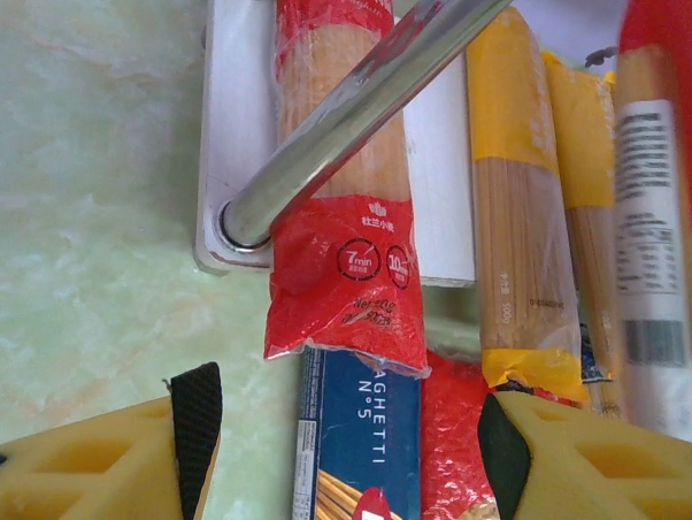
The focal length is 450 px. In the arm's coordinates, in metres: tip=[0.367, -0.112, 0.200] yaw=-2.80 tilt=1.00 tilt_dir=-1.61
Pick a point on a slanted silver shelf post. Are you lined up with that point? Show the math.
Slanted silver shelf post: at (452, 14)
Where the gripper would land if lowered straight down: (180, 407)
Gap right in the picture ≈ 0.001 m
Gap up in the picture ≈ 0.071 m
Picture right, in the arm's axes = (cos(yaw), sin(yaw)) = (cos(-2.80), sin(-2.80)) = (-0.942, -0.335)
Picture up, in the arm's axes = (-sin(yaw), cos(yaw)) = (0.335, -0.942)
Move = gap right * picture right + gap up * picture up = 0.001 * (-0.942, -0.335) + 0.071 * (0.335, -0.942) = (0.023, -0.067) m
Goal = tip + move = (0.367, -0.112) + (0.023, -0.067) = (0.390, -0.179) m
Distance to move = sqrt(0.023^2 + (-0.067)^2) = 0.071 m
Lined up (within 0.02 m)? 0.071 >= 0.02, so no
